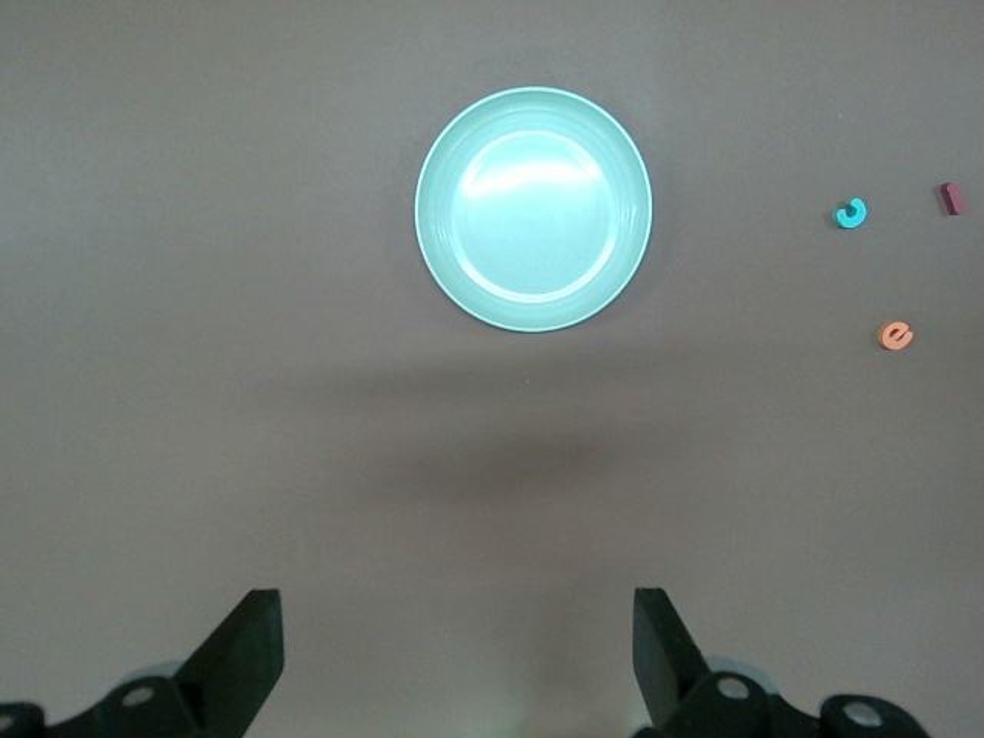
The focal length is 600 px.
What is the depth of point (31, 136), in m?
0.51
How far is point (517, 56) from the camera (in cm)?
49.0
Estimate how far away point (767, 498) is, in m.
0.57
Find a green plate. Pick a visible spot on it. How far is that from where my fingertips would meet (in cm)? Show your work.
Where the fingertips would meet: pixel (459, 601), depth ≈ 16.4 cm
Green plate: pixel (532, 209), depth ≈ 51.4 cm
Forward = object depth - fingertip depth = 51.4 - 16.4 = 35.0 cm
Right of the fingertips ≈ 4.1 cm
Down from the fingertips ≈ -20.5 cm
Distance = √(forward² + right² + down²) = √(35.0² + 4.1² + (-20.5)²) = 40.8 cm
